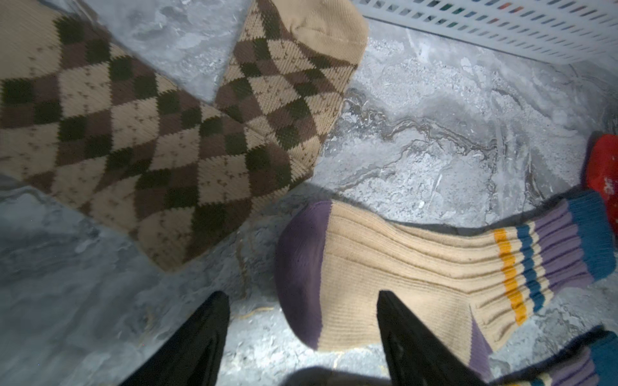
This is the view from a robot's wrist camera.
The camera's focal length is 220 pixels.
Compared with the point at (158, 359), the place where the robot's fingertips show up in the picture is higher.
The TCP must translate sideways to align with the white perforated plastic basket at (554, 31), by 18 centimeters right.
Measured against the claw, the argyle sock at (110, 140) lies left.
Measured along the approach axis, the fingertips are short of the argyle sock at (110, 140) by 5 centimeters.
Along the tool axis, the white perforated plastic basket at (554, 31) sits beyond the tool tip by 13 centimeters.
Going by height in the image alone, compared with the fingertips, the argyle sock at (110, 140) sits higher.
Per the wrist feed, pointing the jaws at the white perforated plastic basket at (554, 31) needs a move up.
